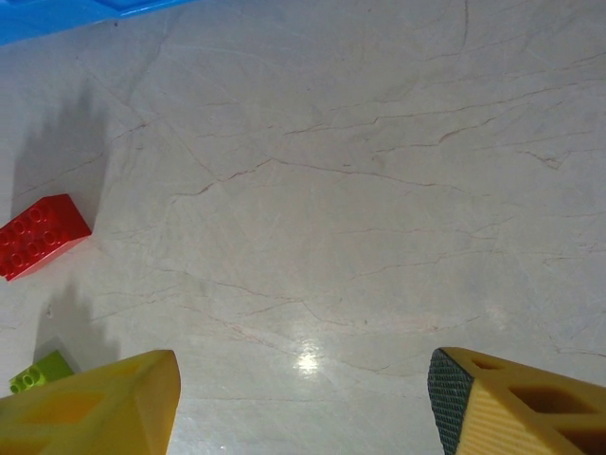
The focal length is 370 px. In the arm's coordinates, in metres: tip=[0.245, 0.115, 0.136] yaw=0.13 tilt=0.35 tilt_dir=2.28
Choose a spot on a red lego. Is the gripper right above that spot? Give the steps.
Red lego: at (51, 227)
Spot straight below the gripper: (345, 252)
Gap right in the image ≈ -0.182 m
Gap up in the image ≈ 0.016 m
Image right, in the arm's axes = (cos(yaw), sin(yaw)) = (cos(0.13), sin(0.13)) = (0.992, 0.130)
Image up, in the arm's axes = (-sin(yaw), cos(yaw)) = (-0.130, 0.992)
Move = gap right × image right + gap up × image up = -0.182 × (0.992, 0.130) + 0.016 × (-0.130, 0.992) = (-0.183, -0.008) m
Goal = tip + move = (0.245, 0.115) + (-0.183, -0.008) = (0.062, 0.107) m
Distance to move = √((-0.183)² + (-0.008)²) = 0.183 m
Lined up (within 0.02 m)? 0.183 ≥ 0.02, so no
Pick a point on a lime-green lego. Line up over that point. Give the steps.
Lime-green lego: at (51, 369)
Spot straight below the gripper: (345, 252)
Gap right in the image ≈ -0.211 m
Gap up in the image ≈ -0.091 m
Image right, in the arm's axes = (cos(yaw), sin(yaw)) = (cos(0.13), sin(0.13)) = (0.992, 0.130)
Image up, in the arm's axes = (-sin(yaw), cos(yaw)) = (-0.130, 0.992)
Move = gap right × image right + gap up × image up = -0.211 × (0.992, 0.130) + (-0.091) × (-0.130, 0.992) = (-0.197, -0.118) m
Goal = tip + move = (0.245, 0.115) + (-0.197, -0.118) = (0.048, -0.003) m
Distance to move = √((-0.197)² + (-0.118)²) = 0.230 m
Lined up already (within 0.02 m)? 0.230 ≥ 0.02, so no
